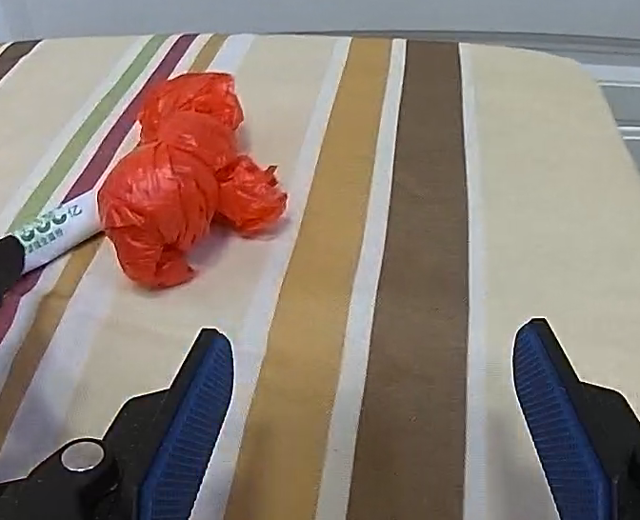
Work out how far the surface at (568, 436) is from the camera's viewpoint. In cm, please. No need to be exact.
9 centimetres from the camera.
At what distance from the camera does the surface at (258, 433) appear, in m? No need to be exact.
About 0.16 metres from the camera.
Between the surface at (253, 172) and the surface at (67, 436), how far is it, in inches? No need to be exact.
I'd say 4 inches.
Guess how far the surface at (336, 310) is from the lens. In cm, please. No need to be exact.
Around 19 centimetres.
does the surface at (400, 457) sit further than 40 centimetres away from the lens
No
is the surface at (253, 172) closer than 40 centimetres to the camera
Yes
